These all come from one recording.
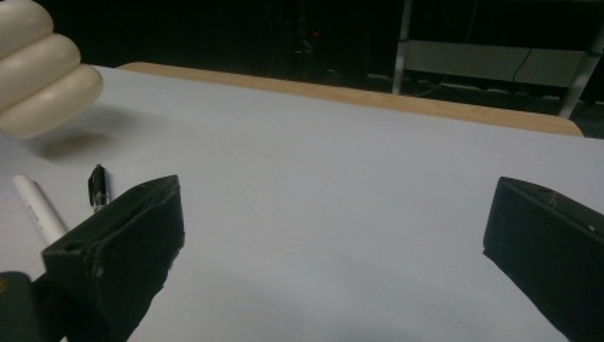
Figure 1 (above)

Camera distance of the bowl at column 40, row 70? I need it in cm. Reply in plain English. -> Its depth is about 25.4 cm.
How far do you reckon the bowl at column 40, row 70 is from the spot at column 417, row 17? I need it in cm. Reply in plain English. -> Roughly 167.3 cm in a straight line.
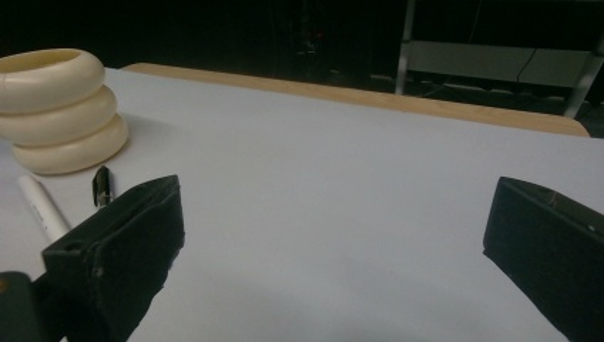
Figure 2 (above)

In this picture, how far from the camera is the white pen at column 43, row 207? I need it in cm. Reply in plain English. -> Roughly 24.8 cm from the viewpoint.
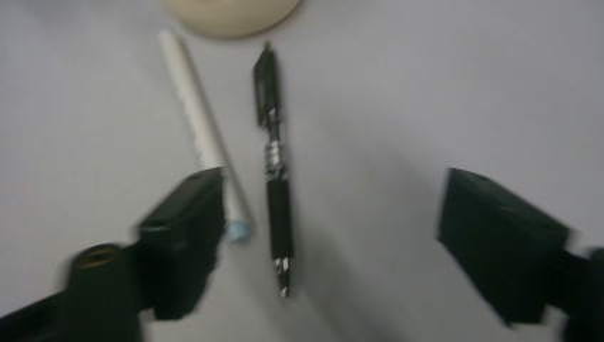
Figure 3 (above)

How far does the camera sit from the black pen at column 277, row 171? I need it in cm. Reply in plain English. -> I'd say 15.7 cm.
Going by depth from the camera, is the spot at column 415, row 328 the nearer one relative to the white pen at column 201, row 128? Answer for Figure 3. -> Yes.
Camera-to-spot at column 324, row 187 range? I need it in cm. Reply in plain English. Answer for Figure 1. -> Depth: 26.9 cm.
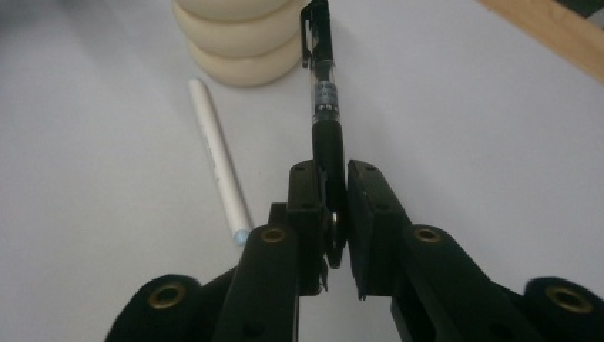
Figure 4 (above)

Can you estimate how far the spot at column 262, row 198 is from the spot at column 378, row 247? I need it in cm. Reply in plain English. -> About 15.4 cm.
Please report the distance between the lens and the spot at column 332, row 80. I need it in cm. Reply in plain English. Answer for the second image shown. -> The camera is 213.6 cm from the spot at column 332, row 80.
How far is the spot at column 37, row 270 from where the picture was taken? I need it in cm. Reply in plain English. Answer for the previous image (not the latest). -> Estimated at 14.8 cm.
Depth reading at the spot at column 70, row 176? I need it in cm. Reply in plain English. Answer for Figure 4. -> The spot at column 70, row 176 sits about 23.0 cm away.
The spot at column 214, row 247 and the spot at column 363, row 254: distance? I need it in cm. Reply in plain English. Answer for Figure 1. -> 10.5 cm
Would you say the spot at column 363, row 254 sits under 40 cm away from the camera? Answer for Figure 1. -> Yes.
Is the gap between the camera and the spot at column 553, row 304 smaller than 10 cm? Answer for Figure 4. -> Yes.
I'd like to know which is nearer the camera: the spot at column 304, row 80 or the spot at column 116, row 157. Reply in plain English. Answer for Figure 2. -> The spot at column 116, row 157 is nearer.
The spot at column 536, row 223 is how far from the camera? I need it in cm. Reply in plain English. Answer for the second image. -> It's about 7.2 cm away.
